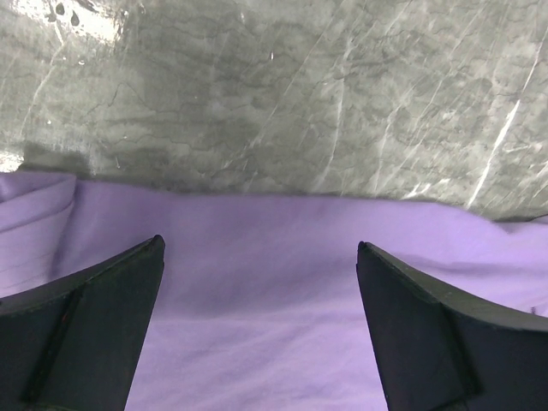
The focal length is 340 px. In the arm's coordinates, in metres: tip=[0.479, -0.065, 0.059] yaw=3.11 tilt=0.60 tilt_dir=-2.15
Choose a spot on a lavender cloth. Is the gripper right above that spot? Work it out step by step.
Lavender cloth: pixel (258, 327)
Spot straight below the gripper: (237, 212)
Offset right in the picture ≈ 0.012 m
Offset up in the picture ≈ -0.086 m
Picture right, in the arm's axes = (cos(yaw), sin(yaw)) = (cos(3.11), sin(3.11)) = (-1.000, 0.032)
Picture up, in the arm's axes = (-sin(yaw), cos(yaw)) = (-0.032, -1.000)
Move = offset right * picture right + offset up * picture up = 0.012 * (-1.000, 0.032) + (-0.086) * (-0.032, -1.000) = (-0.009, 0.086) m
New position = tip + move = (0.479, -0.065) + (-0.009, 0.086) = (0.470, 0.021) m
Distance to move = sqrt((-0.009)^2 + 0.086^2) = 0.086 m
Lined up (within 0.02 m)? 0.086 >= 0.02, so no
